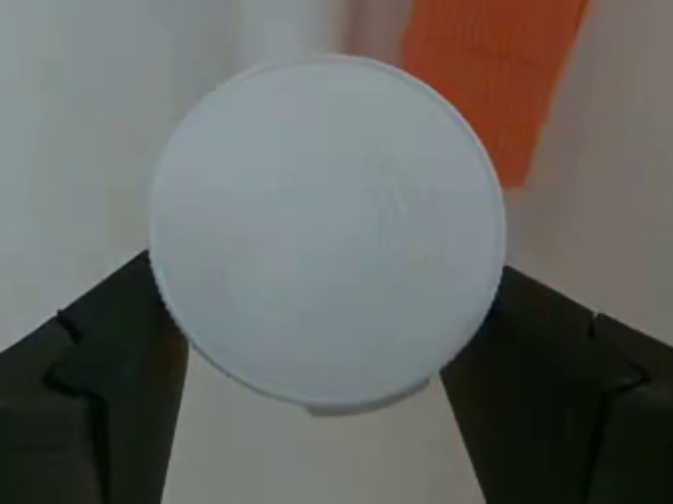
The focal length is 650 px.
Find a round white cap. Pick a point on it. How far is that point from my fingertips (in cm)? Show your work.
Where the fingertips would meet: at (326, 273), depth ≈ 10.9 cm
Round white cap: at (328, 225), depth ≈ 7.8 cm
Ahead = object depth - fingertip depth = 7.8 - 10.9 = -3.1 cm
Right of the fingertips ≈ -0.3 cm
Down from the fingertips ≈ -1.1 cm
Total distance = √(ahead² + right² + down²) = √((-3.1)² + (-0.3)² + (-1.1)²) = 3.3 cm
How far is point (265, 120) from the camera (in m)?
0.081
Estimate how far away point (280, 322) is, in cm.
7.6
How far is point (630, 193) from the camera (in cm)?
19.3
